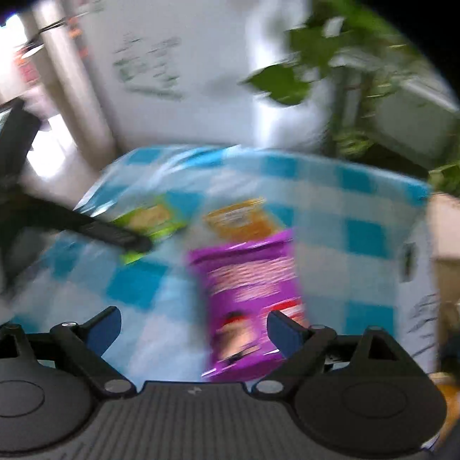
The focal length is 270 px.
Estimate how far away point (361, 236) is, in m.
0.245
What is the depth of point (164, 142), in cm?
55.8
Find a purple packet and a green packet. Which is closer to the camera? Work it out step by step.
Purple packet: at (248, 287), depth ≈ 19.6 cm
Green packet: at (153, 219), depth ≈ 28.6 cm
Depths: 19.6 < 28.6
Closer: purple packet
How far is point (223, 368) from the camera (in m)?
0.168
